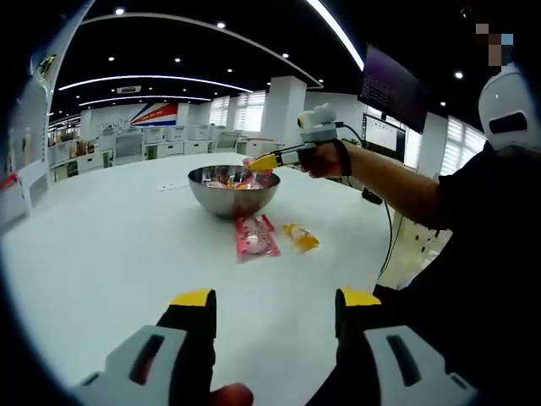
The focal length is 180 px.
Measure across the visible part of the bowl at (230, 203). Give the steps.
True size: about 15.7 cm
Edge pixels: (192, 191), (275, 191)
Size in pixels = 275 - 192 = 83 px
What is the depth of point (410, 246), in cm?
188.6
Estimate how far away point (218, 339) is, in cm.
13.8
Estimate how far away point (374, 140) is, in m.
0.867
